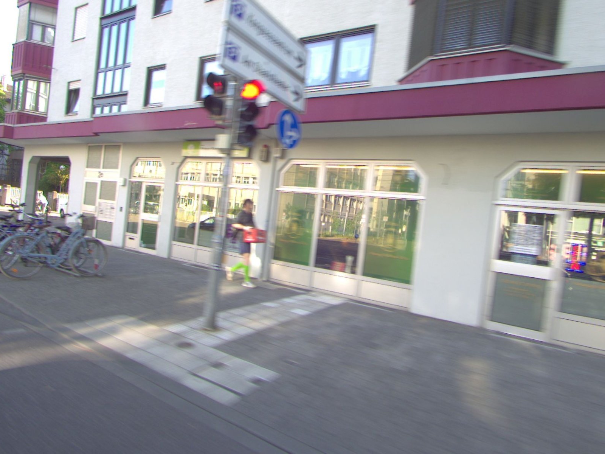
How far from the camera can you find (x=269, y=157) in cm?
923

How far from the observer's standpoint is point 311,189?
8697 millimetres

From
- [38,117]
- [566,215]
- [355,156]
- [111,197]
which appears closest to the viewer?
[566,215]

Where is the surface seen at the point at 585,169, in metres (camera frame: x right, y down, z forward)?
(4.57, -0.89, 6.09)

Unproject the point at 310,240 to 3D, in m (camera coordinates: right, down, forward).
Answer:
(0.18, 0.30, 8.65)

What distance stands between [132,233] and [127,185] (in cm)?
156

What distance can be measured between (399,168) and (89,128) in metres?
9.84

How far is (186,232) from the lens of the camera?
14.6 meters

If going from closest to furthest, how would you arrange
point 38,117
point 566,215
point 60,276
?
point 566,215
point 60,276
point 38,117

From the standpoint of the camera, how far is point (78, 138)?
12.6m

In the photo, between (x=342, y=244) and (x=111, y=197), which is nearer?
(x=342, y=244)

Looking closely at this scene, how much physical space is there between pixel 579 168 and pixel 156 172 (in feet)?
39.5

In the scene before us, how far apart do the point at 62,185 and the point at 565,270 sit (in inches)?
1819

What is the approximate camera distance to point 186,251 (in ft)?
35.2

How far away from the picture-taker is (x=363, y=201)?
8.41m

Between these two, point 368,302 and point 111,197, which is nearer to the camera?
point 368,302

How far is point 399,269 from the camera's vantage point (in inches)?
297

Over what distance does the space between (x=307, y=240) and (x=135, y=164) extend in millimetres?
6958

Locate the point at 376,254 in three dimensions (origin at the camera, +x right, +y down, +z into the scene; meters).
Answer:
(1.55, 0.55, 7.80)

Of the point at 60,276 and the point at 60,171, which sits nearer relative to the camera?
the point at 60,276

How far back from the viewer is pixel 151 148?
11703 millimetres

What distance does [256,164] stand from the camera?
9465 millimetres

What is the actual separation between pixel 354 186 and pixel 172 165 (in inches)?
231
